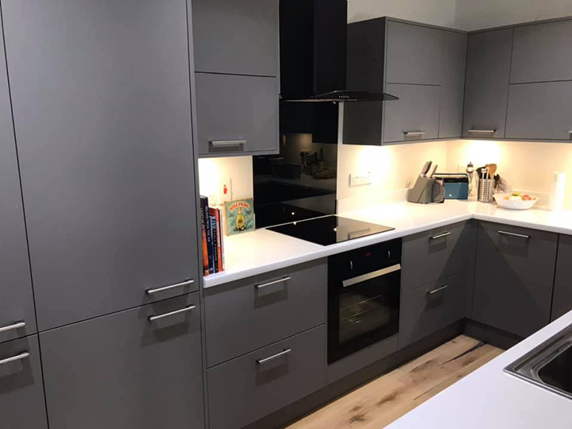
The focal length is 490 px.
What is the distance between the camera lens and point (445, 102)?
11.1 feet

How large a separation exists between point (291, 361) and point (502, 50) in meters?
2.46

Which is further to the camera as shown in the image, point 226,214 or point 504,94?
point 504,94

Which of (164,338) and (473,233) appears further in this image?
(473,233)

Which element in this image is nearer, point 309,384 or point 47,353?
point 47,353

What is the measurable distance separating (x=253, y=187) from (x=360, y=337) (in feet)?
3.40

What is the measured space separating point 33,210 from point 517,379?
1.50m

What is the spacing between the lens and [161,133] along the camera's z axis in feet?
5.97

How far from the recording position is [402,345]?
3020mm

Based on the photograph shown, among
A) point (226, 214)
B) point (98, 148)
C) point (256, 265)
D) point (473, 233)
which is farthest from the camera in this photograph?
point (473, 233)

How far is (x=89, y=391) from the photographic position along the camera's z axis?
180 centimetres

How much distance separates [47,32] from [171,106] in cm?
47

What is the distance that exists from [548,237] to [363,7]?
1846 mm

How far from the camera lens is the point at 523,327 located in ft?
10.3

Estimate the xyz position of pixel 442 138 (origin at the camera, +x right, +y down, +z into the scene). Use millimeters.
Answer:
(1105, -535, 3453)

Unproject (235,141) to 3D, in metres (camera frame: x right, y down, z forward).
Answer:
(-0.23, -0.33, 2.23)

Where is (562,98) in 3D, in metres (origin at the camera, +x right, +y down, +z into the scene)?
(1.72, -0.72, 3.04)

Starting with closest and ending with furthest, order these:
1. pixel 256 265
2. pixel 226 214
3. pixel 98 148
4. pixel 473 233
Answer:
pixel 98 148 < pixel 256 265 < pixel 226 214 < pixel 473 233

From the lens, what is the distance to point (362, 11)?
319 cm

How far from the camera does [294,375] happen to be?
2.44 m

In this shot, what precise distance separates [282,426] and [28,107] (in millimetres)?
1901

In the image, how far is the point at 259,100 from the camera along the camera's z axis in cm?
229

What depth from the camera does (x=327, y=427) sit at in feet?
8.26
